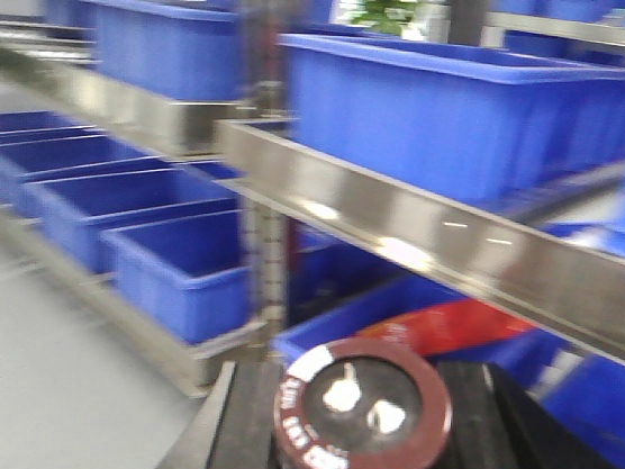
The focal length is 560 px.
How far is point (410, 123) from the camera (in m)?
0.697
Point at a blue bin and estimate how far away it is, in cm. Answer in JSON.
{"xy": [210, 306], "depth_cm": 128.7}
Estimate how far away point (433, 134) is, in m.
0.672
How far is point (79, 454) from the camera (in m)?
1.388
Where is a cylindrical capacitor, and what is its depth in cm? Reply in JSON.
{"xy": [363, 413], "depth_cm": 9.9}
